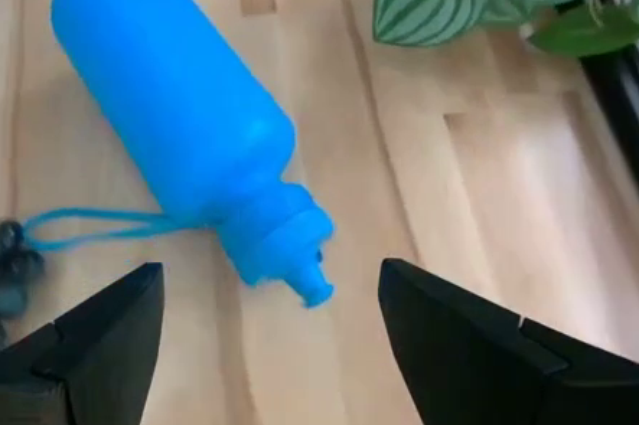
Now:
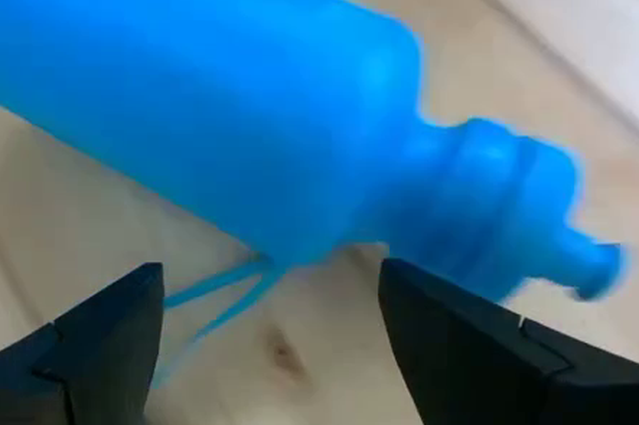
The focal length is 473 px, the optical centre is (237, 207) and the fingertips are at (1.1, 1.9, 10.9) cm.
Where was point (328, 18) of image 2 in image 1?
[246, 101]
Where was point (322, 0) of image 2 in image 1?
[252, 93]
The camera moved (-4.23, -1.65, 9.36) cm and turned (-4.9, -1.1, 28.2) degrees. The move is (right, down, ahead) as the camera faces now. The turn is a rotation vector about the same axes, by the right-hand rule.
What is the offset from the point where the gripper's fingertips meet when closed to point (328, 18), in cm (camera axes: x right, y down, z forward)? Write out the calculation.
Same point in image 1: (246, 101)
Lens distortion: small
With the camera's turn undone = (246, 101) rotated by (4.9, 1.1, -28.2) degrees = (193, 66)
Parallax in x = 193 - 328 = -135 px
Pixels from centre = 193 - 237 = -44 px
Depth = (focal length * move right - pixels from centre * move ahead) / parallax = (473 * (-4.23) - (-44) * 9.36) / (-135) = (-2000.79 - (-411.84)) / (-135) = -1588.95 / (-135) = 11.8 cm
Right of the camera = (x - centre x) * depth / focal length = (328 - 237) * 11.8 / 473 = 2.3 cm
Down from the camera = (y - centre y) * depth / focal length = (18 - 207) * 11.8 / 473 = -4.7 cm
Offset = (right, down, depth) - fingertips = (2.3, -4.7, 11.8) - (1.1, 1.9, 10.9) = (1.2, -6.6, 0.9) cm
Would closing now pinch that exact spot? no
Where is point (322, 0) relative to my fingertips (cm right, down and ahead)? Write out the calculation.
Same point in image 1: (252, 93)
Lens distortion: small
With the camera's turn undone = (252, 93) rotated by (4.9, 1.1, -28.2) degrees = (194, 55)
Parallax in x = 194 - 322 = -128 px
Pixels from centre = 194 - 237 = -43 px
Depth = (focal length * move right - pixels from centre * move ahead) / parallax = (473 * (-4.23) - (-43) * 9.36) / (-128) = (-2000.79 - (-402.48)) / (-128) = -1598.31 / (-128) = 12.5 cm
Right of the camera = (x - centre x) * depth / focal length = (322 - 237) * 12.5 / 473 = 2.2 cm
Down from the camera = (y - centre y) * depth / focal length = (0 - 207) * 12.5 / 473 = -5.5 cm
Offset = (right, down, depth) - fingertips = (2.2, -5.5, 12.5) - (1.1, 1.9, 10.9) = (1.1, -7.4, 1.6) cm
Would closing now pinch that exact spot? no
